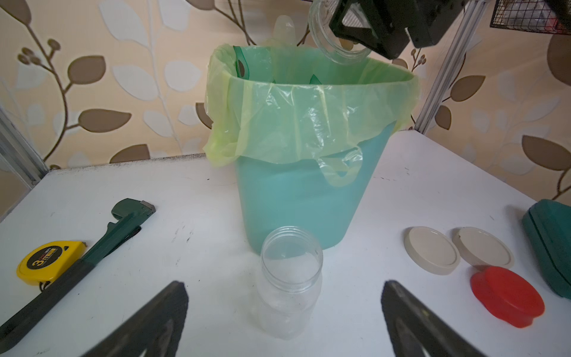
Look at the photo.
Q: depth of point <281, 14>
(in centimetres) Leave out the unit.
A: 45.8
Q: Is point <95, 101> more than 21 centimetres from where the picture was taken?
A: yes
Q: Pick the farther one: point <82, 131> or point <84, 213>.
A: point <82, 131>
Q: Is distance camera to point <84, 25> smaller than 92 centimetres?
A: yes
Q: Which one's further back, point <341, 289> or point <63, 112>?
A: point <63, 112>
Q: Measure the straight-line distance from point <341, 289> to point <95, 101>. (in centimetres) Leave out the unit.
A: 61.6
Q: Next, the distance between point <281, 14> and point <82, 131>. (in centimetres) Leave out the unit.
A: 53.2
